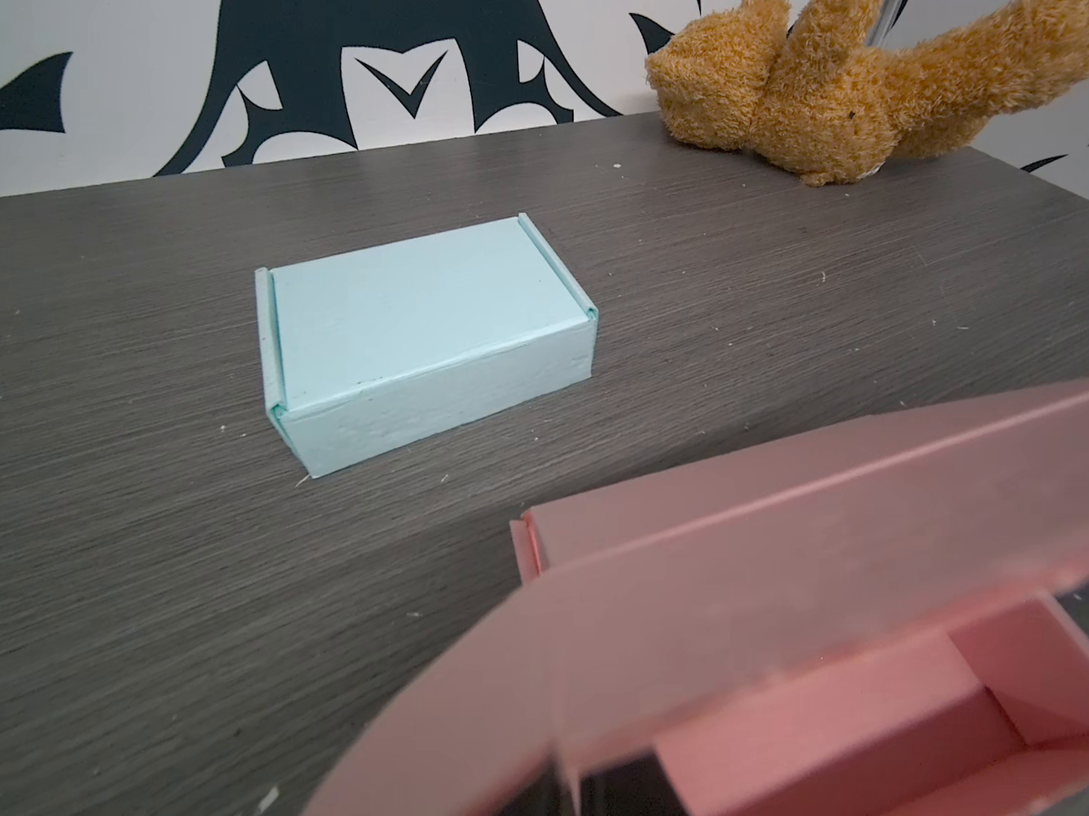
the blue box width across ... 0.110 m
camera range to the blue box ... 0.228 m
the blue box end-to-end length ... 0.154 m
